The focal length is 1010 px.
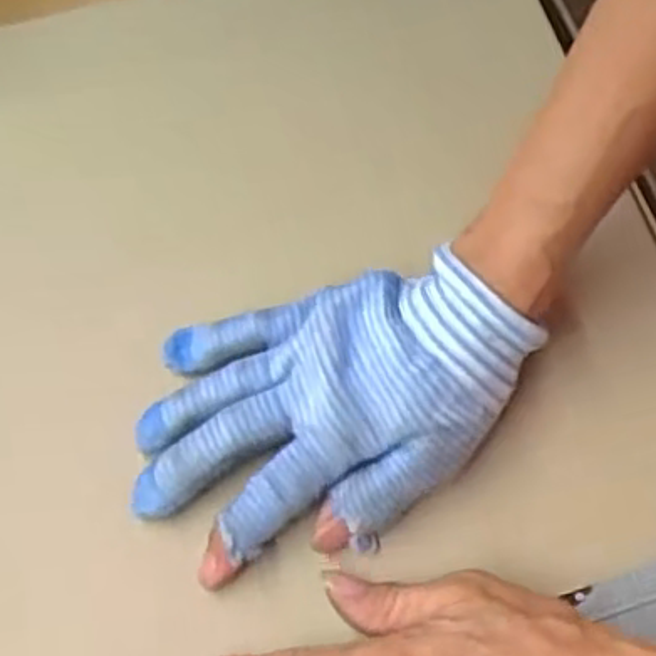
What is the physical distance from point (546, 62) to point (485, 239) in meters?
0.245

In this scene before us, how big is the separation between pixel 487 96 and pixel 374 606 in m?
0.346

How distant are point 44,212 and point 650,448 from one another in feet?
1.140

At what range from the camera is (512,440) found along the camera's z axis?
15.94 inches

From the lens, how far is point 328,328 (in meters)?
0.401

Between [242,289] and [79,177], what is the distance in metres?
0.118

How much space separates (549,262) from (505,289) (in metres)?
0.022

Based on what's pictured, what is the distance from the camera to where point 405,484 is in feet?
1.283

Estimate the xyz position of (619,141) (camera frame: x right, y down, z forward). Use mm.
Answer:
(109, -70, 361)

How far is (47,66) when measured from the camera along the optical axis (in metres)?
0.543

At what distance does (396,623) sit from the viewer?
366 mm

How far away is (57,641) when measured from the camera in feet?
1.513

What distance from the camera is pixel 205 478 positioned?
0.405 m

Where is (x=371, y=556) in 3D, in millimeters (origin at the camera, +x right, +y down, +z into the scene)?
(18, 88, 401)

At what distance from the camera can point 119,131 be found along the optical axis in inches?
22.35

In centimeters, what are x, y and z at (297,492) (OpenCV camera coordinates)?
(-1.0, 6.2, 39.5)

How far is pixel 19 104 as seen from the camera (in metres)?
0.547
